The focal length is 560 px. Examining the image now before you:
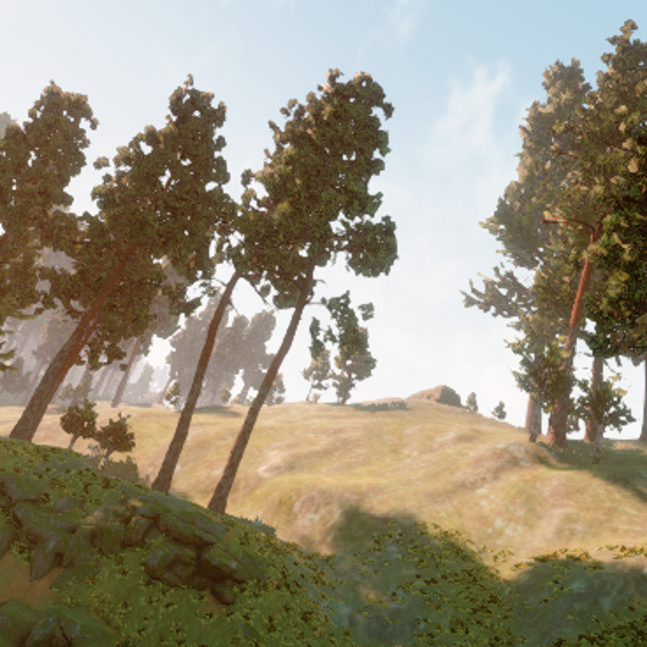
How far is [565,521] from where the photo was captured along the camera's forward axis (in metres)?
37.8

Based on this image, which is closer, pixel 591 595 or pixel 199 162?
pixel 591 595

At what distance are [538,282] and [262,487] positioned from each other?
39626 mm

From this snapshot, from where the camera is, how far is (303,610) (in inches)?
1145

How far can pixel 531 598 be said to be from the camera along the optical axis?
30.5 metres

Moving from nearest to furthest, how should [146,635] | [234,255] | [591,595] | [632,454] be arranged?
[146,635] → [591,595] → [234,255] → [632,454]

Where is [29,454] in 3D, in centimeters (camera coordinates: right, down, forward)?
(-1717, 741, 3347)

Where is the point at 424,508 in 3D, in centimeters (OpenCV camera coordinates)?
(672, 1213, 3990)

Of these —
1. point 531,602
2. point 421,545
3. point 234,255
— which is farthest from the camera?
point 234,255

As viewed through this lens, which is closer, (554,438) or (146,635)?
(146,635)

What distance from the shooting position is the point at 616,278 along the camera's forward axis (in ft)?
81.6

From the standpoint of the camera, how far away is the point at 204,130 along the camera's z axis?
4316 cm

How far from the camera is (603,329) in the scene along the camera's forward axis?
27280 millimetres

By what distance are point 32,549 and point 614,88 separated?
6638 centimetres

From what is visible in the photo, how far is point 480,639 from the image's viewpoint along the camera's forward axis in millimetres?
28394

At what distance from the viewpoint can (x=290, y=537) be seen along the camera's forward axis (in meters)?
38.9

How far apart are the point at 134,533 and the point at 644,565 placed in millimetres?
25051

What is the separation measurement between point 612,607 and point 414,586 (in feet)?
30.6

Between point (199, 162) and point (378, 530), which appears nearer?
point (378, 530)

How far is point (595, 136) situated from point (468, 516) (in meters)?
45.1

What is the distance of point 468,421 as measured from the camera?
6799cm

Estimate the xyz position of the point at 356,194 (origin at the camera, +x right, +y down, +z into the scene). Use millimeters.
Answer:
(2332, -9523, 40001)

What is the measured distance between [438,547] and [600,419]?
2384 cm
